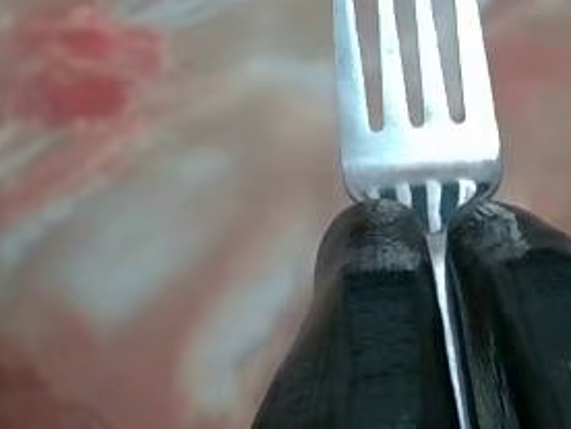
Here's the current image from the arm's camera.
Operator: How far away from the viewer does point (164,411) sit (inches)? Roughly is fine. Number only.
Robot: 5
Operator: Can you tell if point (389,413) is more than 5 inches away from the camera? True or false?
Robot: False.
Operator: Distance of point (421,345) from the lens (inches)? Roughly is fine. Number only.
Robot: 3
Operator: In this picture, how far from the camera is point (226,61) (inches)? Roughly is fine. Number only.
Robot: 7
